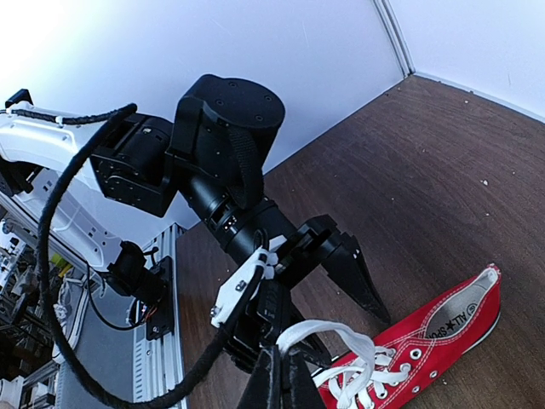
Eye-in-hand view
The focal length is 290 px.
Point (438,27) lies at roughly 45.1 cm from the camera.
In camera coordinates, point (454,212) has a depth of 33.2 cm.
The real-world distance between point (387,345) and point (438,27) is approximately 58.2 cm.
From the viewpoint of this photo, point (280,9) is 51.5 cm away.
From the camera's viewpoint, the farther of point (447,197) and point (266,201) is point (447,197).
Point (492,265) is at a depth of 19.9 cm.
